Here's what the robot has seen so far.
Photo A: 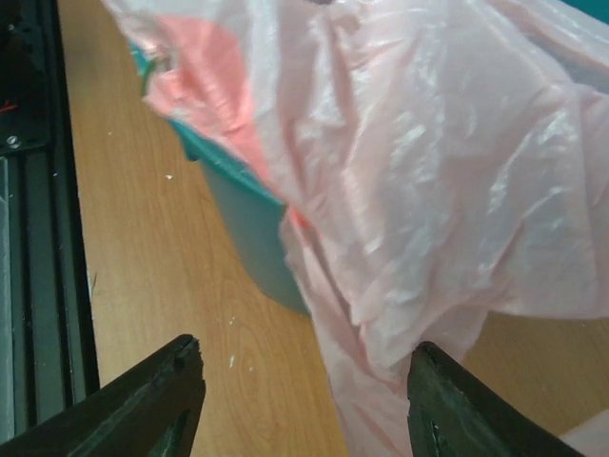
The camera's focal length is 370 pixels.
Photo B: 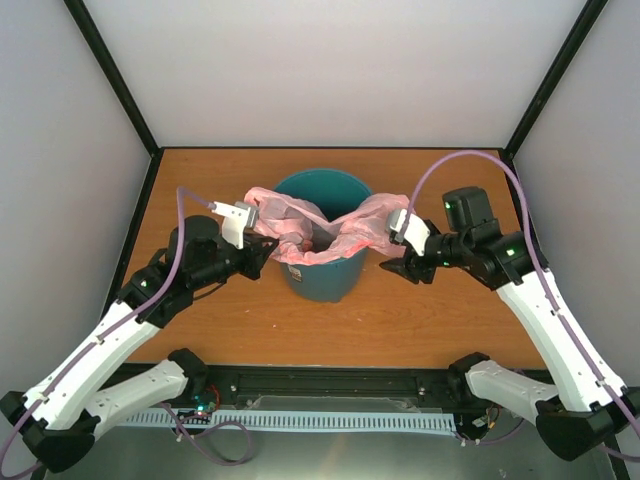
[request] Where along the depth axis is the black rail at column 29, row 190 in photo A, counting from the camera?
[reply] about 15.6 inches
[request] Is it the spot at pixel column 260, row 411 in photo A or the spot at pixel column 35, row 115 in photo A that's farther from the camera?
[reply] the spot at pixel column 35, row 115 in photo A
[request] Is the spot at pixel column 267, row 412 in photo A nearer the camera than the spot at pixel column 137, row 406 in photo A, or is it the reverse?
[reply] the spot at pixel column 137, row 406 in photo A
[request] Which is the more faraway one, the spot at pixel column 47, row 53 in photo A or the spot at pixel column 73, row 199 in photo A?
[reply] the spot at pixel column 47, row 53 in photo A
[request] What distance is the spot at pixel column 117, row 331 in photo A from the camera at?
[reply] about 13.6 inches
